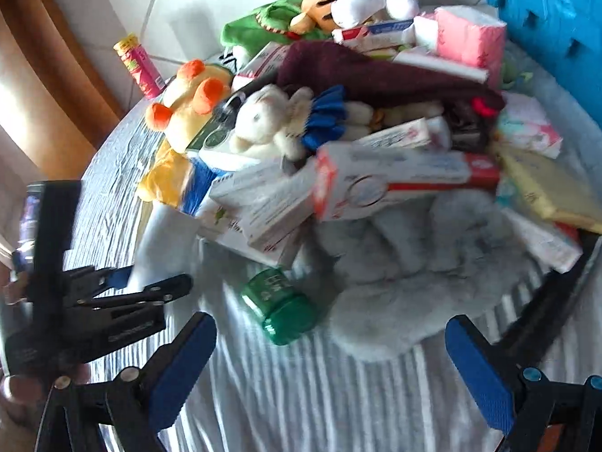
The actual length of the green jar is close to 5.0 cm.
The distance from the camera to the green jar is 17.0 cm.
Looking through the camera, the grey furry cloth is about 15.2 cm away.
